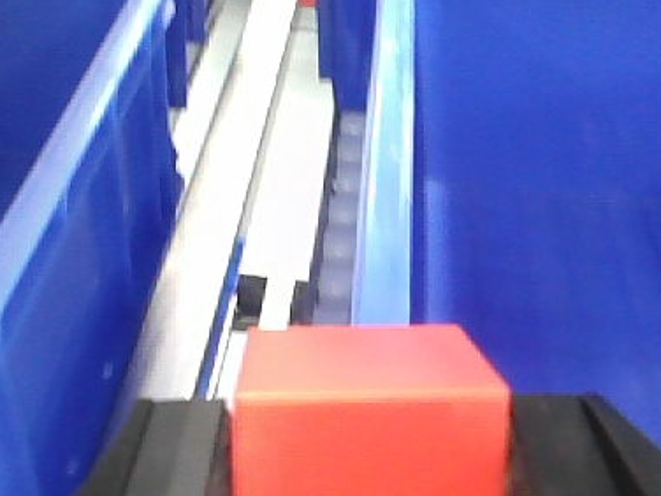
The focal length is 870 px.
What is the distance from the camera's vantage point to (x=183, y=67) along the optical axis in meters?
0.587

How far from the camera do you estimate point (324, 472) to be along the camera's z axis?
0.336 ft

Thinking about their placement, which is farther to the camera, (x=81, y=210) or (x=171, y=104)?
(x=171, y=104)

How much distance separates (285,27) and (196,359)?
0.372 m

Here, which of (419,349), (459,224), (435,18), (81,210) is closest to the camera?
(419,349)

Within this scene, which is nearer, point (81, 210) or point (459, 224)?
point (81, 210)

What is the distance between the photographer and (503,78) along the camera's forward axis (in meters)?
0.561

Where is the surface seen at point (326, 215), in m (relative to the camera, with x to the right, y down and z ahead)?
(-0.003, -0.022, 0.593)

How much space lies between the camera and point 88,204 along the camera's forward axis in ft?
1.235

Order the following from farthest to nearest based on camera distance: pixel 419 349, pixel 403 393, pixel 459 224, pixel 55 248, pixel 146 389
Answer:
pixel 459 224 → pixel 146 389 → pixel 55 248 → pixel 419 349 → pixel 403 393

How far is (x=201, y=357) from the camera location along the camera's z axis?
1.499 feet

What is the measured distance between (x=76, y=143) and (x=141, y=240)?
0.124 meters

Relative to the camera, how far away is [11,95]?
0.554 meters

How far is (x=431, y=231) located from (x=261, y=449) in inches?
18.87

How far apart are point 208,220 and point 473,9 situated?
211 mm

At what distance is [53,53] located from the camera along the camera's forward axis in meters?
0.532

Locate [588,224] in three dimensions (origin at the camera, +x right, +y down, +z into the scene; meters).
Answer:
(0.176, -0.016, 0.590)

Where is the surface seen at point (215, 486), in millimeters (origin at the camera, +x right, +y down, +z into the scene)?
(-12, 26, 95)

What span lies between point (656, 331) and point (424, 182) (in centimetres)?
18.3

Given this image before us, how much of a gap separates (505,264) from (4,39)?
0.338m

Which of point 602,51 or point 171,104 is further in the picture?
point 171,104

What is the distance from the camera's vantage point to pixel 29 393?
0.334 metres

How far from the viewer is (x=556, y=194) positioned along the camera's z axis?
1.999 ft
